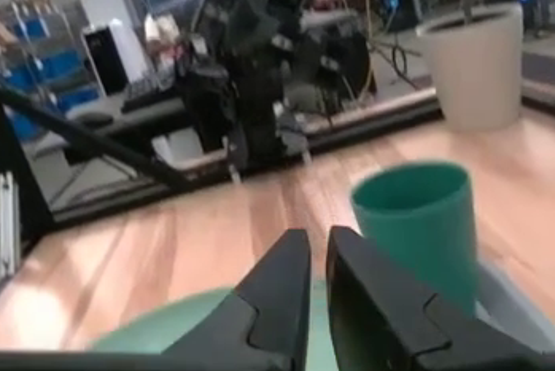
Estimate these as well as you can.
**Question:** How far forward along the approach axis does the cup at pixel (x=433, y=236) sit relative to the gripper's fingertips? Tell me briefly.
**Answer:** Approximately 0.175m.

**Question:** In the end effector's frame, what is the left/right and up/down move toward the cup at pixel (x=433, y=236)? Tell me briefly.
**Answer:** Shift 0.086m to the right and 0.091m down.

